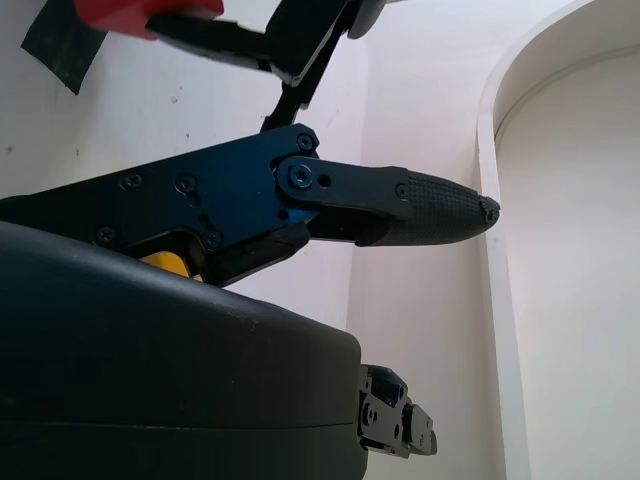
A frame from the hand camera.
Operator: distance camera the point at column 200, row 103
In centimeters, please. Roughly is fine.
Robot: 29
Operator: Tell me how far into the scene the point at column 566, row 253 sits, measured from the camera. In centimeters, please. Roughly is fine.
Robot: 89
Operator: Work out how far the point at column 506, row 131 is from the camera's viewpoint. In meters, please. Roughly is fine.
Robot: 1.08
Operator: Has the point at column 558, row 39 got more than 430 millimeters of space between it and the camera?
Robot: Yes
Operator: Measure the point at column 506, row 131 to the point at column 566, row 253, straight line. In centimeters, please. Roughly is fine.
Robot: 38
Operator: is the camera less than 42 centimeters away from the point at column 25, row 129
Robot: Yes
